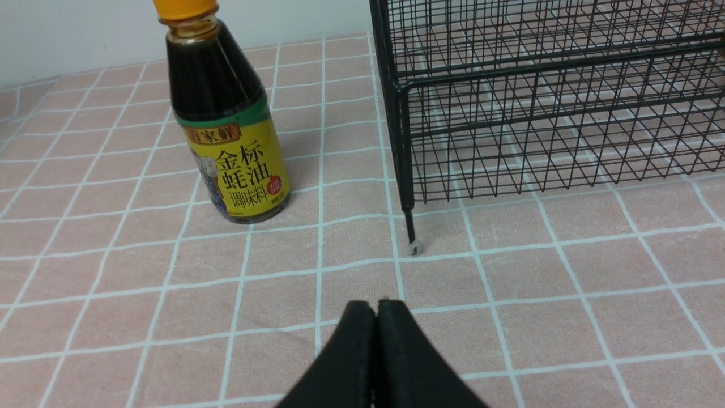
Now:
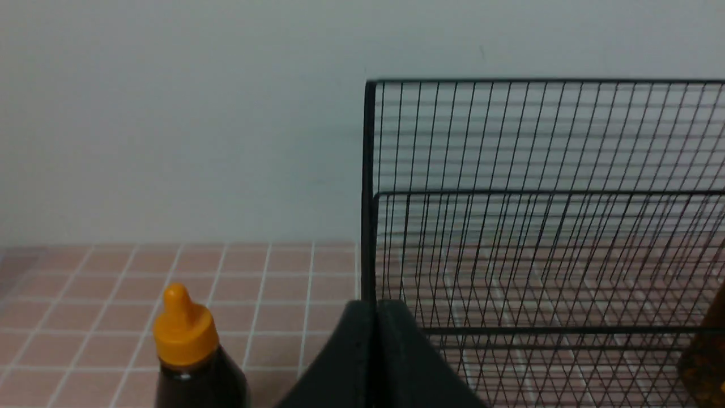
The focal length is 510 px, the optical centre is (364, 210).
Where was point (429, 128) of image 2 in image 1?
out of view
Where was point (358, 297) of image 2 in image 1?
[375, 71]
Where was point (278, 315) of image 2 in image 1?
[295, 94]
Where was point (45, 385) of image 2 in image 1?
[75, 166]
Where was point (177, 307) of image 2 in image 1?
out of view
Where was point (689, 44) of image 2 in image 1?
out of view
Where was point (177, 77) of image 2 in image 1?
out of view
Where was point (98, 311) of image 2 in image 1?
[118, 112]
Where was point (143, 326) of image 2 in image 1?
[163, 117]
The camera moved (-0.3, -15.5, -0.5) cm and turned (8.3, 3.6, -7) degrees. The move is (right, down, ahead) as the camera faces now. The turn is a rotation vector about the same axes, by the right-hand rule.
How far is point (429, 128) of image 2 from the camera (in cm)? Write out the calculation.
In image 1: out of view, so can't triangulate
Estimated depth: about 49.8 cm
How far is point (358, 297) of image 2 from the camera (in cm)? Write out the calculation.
In image 1: (375, 71)
Lens distortion: small
Corrected for the turn = (375, 71) rotated by (-8.3, -3.6, 7) degrees = (355, 148)
Shift in y = 148 - 297 = -149 px
Pixels from centre = 148 - 210 = -62 px
Depth = (focal length * move down - pixels from centre * move ahead) / shift = (510 * (-15.5) - (-62) * (-0.5)) / (-149) = (-7905 - 31) / (-149) = -7936 / (-149) = 53.3 cm
